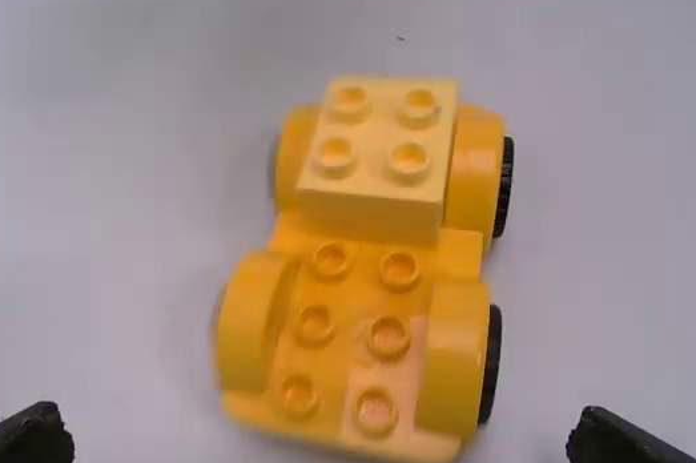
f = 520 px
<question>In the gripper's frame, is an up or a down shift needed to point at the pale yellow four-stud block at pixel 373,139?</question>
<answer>up</answer>
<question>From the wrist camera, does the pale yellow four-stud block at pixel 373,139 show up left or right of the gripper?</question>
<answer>right</answer>
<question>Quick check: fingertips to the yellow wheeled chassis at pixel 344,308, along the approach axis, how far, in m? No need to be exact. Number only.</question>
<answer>0.03</answer>
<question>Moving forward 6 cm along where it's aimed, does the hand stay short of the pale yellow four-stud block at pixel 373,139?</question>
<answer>No.</answer>
